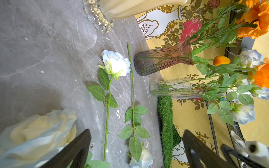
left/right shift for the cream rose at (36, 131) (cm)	left: 11.6
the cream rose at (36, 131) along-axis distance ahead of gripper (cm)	1.1
